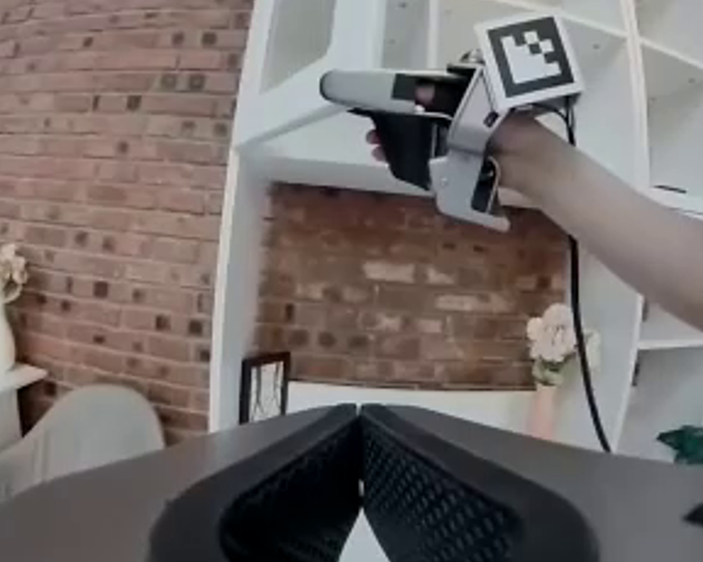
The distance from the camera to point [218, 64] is 770 mm.
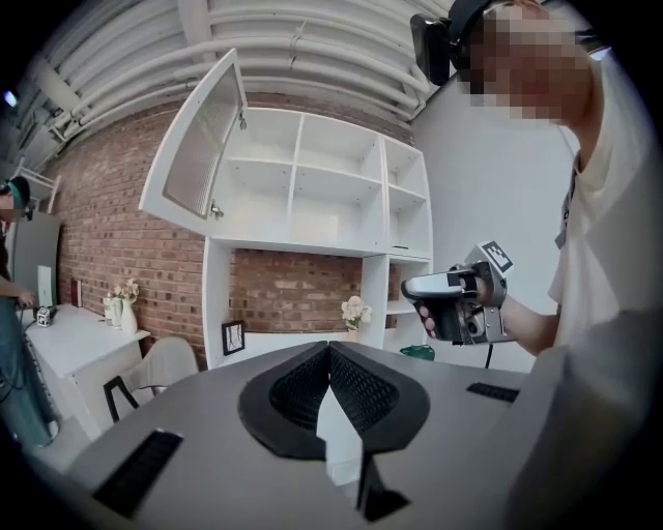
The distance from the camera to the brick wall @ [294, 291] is 839 mm.
